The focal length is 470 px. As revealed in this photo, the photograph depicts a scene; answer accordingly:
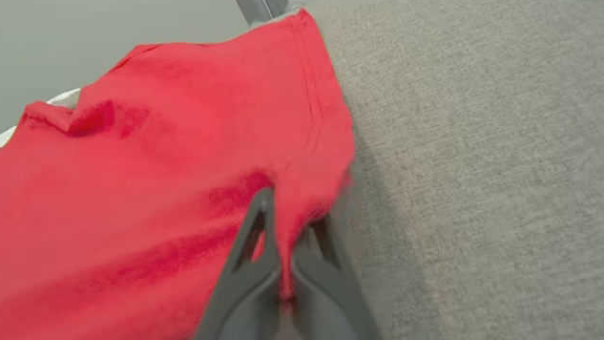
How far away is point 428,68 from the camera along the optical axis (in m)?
0.245

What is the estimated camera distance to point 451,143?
20.3cm

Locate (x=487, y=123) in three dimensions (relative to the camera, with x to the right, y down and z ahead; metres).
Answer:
(0.078, -0.020, 0.204)

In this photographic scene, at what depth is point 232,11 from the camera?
2.295 ft

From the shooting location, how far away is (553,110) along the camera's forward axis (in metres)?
0.197

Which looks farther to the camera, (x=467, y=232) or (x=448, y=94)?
(x=448, y=94)

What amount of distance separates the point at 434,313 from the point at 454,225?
3.5 cm

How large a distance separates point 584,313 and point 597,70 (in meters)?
0.113

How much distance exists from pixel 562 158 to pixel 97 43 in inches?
27.10

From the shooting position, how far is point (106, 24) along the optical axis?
0.682m

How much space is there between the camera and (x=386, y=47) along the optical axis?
27.4 centimetres

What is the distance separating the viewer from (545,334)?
0.470 ft

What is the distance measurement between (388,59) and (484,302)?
0.151 meters

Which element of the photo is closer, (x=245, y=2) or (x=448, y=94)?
(x=448, y=94)

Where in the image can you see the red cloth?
(88,242)

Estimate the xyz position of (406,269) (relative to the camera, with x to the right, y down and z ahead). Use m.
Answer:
(0.037, 0.036, 0.171)

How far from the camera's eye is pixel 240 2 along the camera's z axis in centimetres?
69.1
